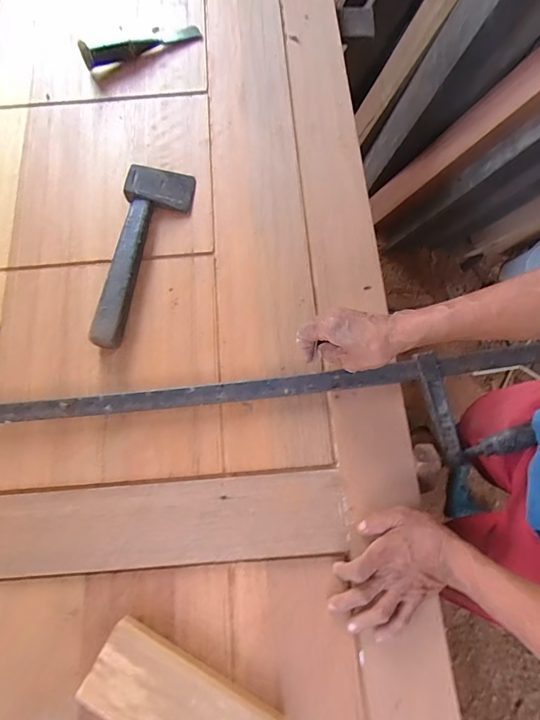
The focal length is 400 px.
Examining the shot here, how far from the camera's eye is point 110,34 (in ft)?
2.528

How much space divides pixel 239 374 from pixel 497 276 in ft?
3.838

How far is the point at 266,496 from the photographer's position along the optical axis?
1.775 feet

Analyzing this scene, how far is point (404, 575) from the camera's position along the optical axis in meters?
0.479

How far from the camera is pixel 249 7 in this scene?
77.7 cm

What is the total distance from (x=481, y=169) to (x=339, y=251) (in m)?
0.682

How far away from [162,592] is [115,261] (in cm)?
47.7

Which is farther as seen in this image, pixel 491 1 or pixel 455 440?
pixel 491 1

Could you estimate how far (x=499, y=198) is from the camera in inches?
45.34

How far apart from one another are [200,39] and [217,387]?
67.4 centimetres

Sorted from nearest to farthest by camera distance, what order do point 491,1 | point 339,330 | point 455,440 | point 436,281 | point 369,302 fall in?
point 339,330, point 455,440, point 369,302, point 491,1, point 436,281

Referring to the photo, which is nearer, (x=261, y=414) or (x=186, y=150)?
(x=261, y=414)

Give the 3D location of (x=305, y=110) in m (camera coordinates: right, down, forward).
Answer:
(0.065, -0.459, 0.728)

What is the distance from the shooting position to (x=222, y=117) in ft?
2.360

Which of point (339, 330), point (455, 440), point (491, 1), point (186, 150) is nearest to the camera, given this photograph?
point (339, 330)

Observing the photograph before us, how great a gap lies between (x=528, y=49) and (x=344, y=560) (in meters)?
1.289

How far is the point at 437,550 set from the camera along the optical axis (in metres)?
0.470

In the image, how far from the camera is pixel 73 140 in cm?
71.9

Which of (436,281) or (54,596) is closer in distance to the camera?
(54,596)

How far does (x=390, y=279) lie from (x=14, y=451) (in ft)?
3.780

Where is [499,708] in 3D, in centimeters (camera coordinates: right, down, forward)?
(60.3, 91.6, 104.0)

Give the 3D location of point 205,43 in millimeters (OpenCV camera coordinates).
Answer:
(-122, -601, 751)

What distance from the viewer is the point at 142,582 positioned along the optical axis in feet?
1.689
